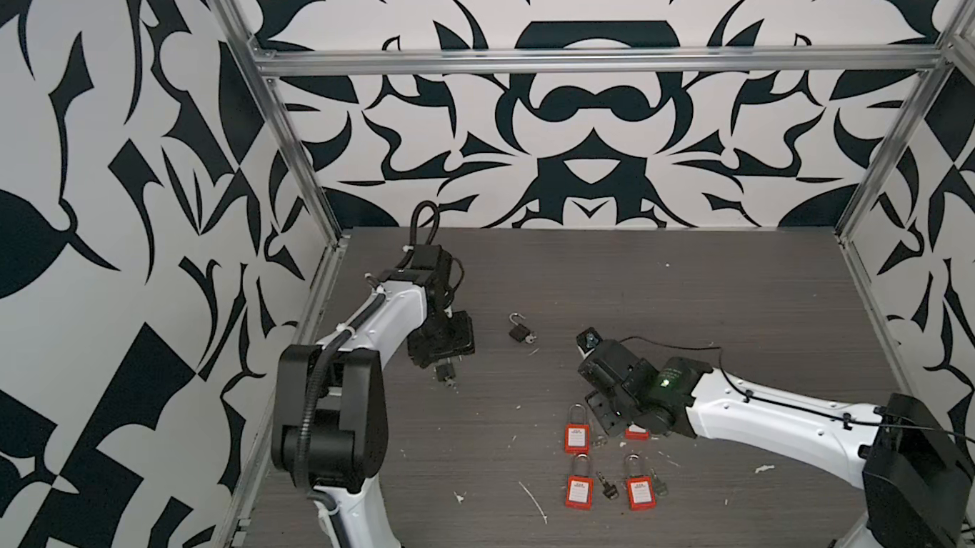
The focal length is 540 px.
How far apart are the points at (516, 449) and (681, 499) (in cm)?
28.2
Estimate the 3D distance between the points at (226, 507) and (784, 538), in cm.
90.0
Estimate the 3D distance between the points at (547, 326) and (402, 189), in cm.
46.3
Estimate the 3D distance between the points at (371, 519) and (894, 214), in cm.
112.2
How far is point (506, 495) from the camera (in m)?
0.868
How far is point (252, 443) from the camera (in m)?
0.967
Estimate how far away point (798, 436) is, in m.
0.506
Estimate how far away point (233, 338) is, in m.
0.932
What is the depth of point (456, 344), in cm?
87.6
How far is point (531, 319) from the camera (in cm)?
108.5
